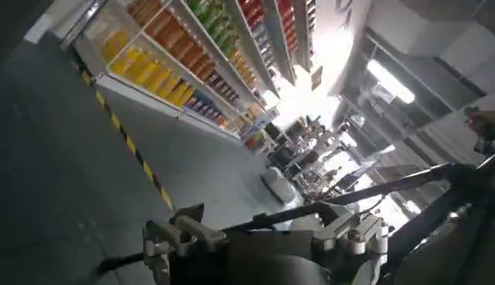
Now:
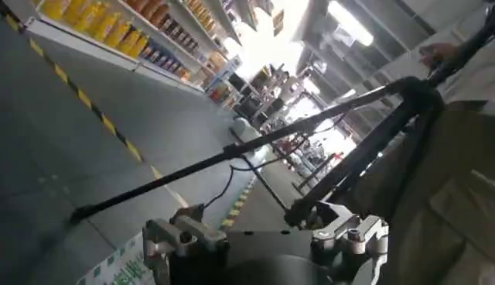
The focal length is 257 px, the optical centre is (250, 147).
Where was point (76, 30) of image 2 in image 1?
[134, 83]
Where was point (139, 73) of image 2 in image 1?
[182, 120]
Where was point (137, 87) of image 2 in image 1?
[178, 133]
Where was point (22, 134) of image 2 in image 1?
[72, 179]
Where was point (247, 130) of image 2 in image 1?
[278, 181]
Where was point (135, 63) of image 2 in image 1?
[180, 111]
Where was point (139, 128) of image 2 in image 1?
[175, 175]
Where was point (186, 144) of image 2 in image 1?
[218, 192]
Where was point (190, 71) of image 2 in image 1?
[228, 119]
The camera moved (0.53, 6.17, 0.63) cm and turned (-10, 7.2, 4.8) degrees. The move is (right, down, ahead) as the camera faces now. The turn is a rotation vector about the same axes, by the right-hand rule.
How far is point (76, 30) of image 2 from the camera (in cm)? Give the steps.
In image 1: (134, 83)
Lens distortion: small
Corrected for the turn = (134, 83) rotated by (10, -7.2, -4.8) degrees = (76, 39)
Shift in y = 39 - 30 = 9 px, too small to triangulate
Depth by eye ≈ 157.0 cm
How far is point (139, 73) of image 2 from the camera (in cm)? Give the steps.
In image 1: (182, 120)
Lens distortion: small
Corrected for the turn = (182, 120) rotated by (10, -7.2, -4.8) degrees = (139, 79)
Shift in y = 79 - 73 = 6 px, too small to triangulate
Depth by eye ≈ 255.6 cm
